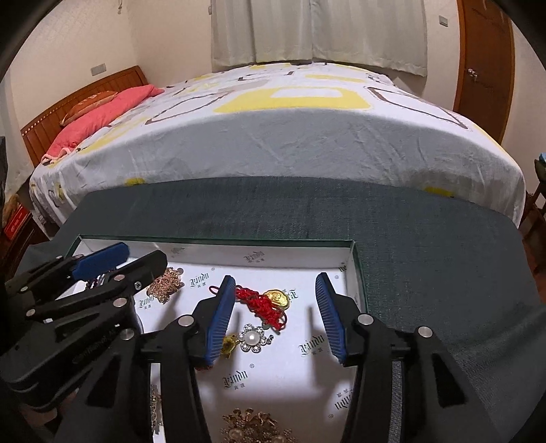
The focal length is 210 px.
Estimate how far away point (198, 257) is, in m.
0.174
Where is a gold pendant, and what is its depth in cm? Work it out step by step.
Pixel: (279, 299)
Opposite edges: (270, 289), (287, 308)
Span in the image = √((287 - 270)² + (308 - 289)²) = 25 px
Actual span ≈ 1.9 cm
Distance from the camera = focal length · actual span / span in the image = 210 · 1.9 / 25 = 16.0 cm
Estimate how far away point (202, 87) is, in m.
0.705
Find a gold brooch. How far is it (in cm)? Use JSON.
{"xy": [166, 285], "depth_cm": 16.8}
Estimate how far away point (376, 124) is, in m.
0.230
